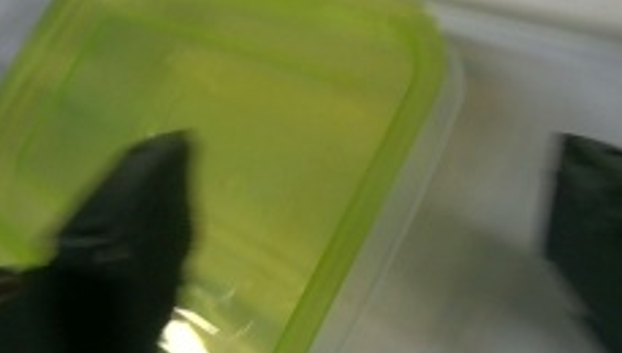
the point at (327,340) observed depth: 172 millimeters
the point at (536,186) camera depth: 160 millimeters
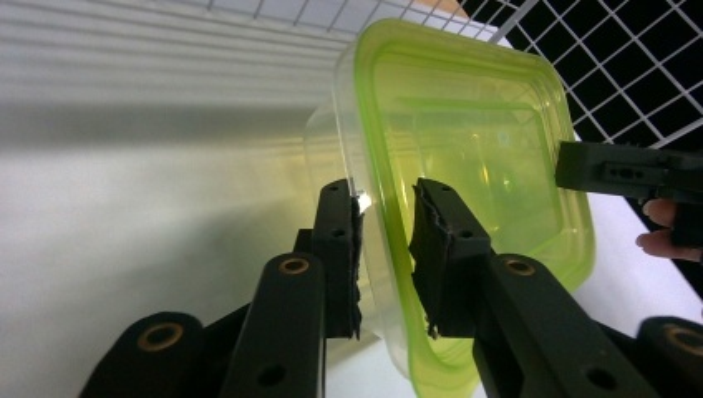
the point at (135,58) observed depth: 144 millimeters
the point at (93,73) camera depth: 132 millimeters
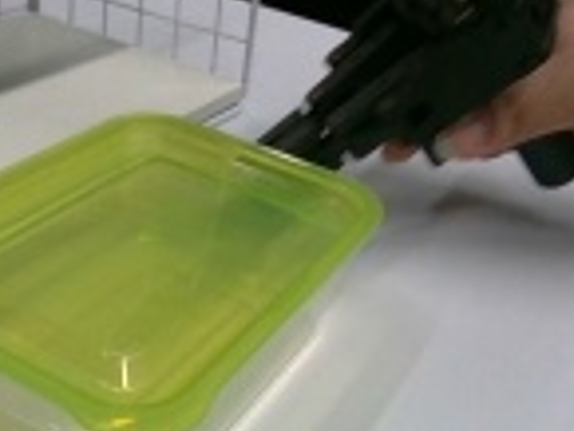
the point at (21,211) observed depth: 283 millimeters
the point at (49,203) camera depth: 293 millimeters
